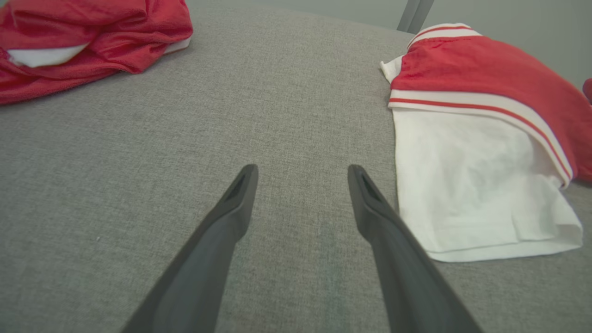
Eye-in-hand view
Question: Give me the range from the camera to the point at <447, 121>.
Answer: Approx. 17.3 centimeters

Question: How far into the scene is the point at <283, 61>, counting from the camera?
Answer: Approx. 23.0 centimeters

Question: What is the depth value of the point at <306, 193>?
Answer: Approx. 14.3 centimeters

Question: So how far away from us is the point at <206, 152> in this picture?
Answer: Approx. 15.2 centimeters

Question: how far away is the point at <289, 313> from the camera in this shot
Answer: Approx. 11.1 centimeters

